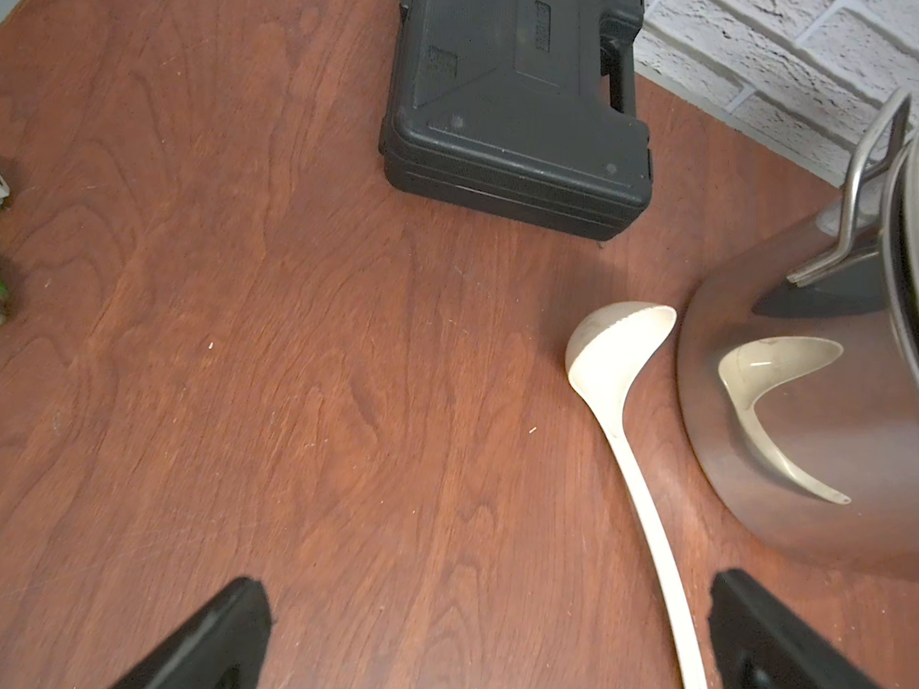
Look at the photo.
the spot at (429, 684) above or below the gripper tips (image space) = below
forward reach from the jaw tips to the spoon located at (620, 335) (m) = 0.197
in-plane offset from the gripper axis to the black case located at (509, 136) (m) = right 0.011 / up 0.053
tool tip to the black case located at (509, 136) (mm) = 260
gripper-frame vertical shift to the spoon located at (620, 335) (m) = down 0.052
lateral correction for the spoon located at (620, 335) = right
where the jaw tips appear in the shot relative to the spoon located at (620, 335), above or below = below
